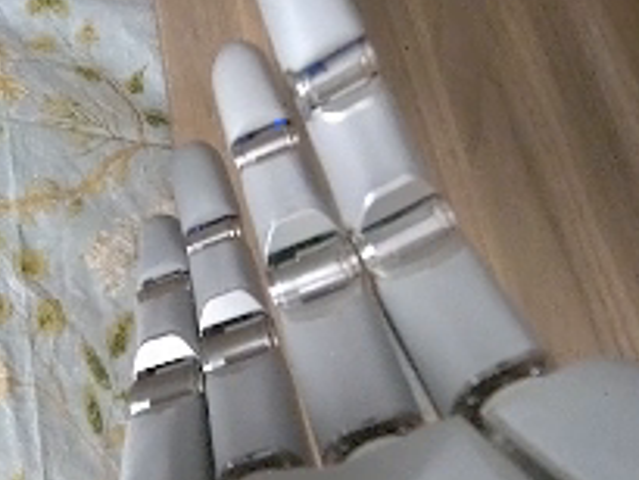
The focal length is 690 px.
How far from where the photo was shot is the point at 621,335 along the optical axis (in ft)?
0.988

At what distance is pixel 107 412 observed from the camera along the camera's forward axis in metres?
0.534

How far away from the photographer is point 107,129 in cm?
69.7

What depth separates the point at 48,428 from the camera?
49.6 cm

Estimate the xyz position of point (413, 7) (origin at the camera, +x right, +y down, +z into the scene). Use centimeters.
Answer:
(4.6, -11.7, 41.8)

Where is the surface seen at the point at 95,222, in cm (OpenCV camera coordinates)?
(-21.2, -1.5, 62.5)

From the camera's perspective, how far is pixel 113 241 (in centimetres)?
62.7

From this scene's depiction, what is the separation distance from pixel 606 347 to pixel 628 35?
11.2cm

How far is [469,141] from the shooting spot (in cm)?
37.6

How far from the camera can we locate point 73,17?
0.754 metres

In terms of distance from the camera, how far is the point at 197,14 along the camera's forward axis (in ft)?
2.249

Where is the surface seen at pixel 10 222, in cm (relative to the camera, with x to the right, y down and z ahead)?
(-27.3, -1.5, 57.2)

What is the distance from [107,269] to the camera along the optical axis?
23.86 inches
